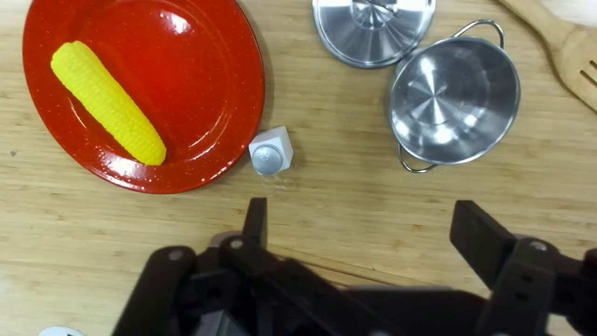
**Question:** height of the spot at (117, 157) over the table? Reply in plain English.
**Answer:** It's 2.0cm up.

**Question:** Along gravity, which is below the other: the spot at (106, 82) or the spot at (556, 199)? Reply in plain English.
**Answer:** It's the spot at (556, 199).

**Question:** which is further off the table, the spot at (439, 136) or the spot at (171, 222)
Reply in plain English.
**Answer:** The spot at (439, 136) is higher.

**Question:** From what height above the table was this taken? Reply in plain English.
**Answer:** The camera is at 39.1cm.

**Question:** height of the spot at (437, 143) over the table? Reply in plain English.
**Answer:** Its height is 4.1cm.

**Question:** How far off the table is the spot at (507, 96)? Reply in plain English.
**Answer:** It's 5.5cm up.

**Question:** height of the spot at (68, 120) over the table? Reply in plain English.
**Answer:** Its height is 2.4cm.

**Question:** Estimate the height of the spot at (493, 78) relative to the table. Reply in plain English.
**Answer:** Its height is 4.4cm.

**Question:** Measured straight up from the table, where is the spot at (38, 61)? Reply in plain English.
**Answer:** Its height is 2.9cm.

